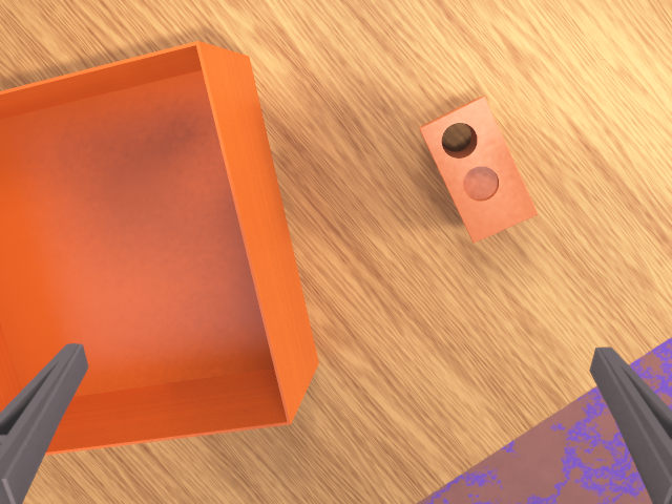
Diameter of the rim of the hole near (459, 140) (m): 0.023 m
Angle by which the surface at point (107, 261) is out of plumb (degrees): 90 degrees
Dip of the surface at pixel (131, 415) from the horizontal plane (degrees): 90 degrees
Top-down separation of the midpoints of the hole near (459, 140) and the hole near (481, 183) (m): 0.031 m
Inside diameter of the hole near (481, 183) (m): 0.023 m
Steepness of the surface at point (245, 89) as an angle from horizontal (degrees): 90 degrees
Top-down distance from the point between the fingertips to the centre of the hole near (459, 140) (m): 0.044 m
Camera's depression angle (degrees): 75 degrees
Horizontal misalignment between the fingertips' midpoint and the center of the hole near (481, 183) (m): 0.049 m
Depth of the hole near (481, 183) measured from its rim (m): 0.009 m
